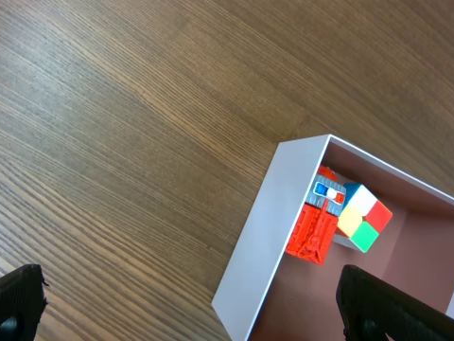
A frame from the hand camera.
In the photo, the colour cube @ column 365, row 216 is found to the right of the gripper.
The approach depth from the fingertips to the colour cube @ column 365, row 216 is about 183 mm.
